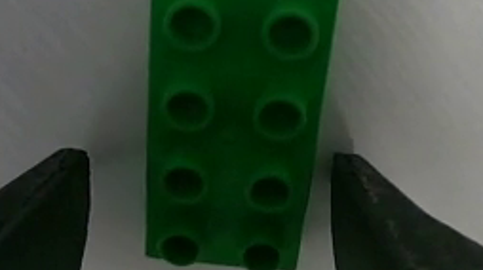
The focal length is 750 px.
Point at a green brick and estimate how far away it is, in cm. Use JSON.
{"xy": [240, 25], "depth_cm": 12.4}
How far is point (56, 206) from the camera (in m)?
0.126
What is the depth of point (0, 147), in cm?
15.3
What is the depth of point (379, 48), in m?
0.137
